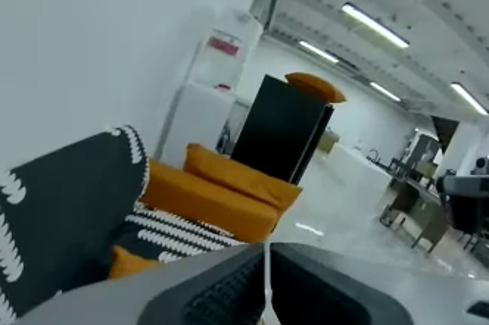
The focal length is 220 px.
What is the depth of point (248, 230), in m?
0.836
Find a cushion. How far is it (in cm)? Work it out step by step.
Location: (305, 81)
Edge pixels: (288, 73), (344, 100)
Size in pixels = √((344 − 288)² + (100 − 73)²) = 62 px
True size ≈ 33.5 cm
Depth = focal length × true size / size in pixels = 220 × 33.5 / 62 = 118.9 cm
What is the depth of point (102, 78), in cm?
45.1
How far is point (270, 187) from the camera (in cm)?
88.8
